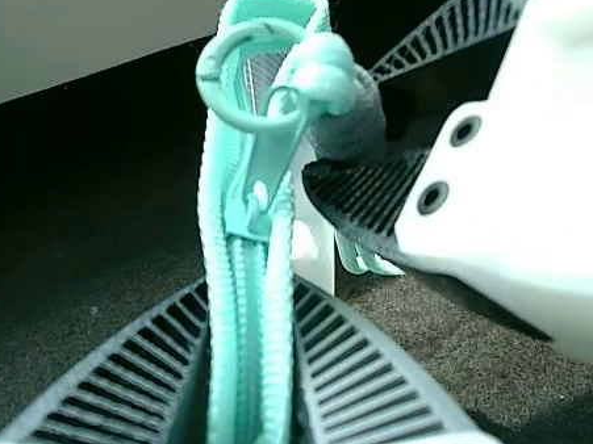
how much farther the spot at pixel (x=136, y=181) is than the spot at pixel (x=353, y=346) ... 303 mm
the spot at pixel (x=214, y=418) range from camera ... 106 mm
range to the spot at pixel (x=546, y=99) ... 92 mm
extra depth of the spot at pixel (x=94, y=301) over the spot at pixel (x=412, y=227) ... 244 mm
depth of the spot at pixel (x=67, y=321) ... 347 mm
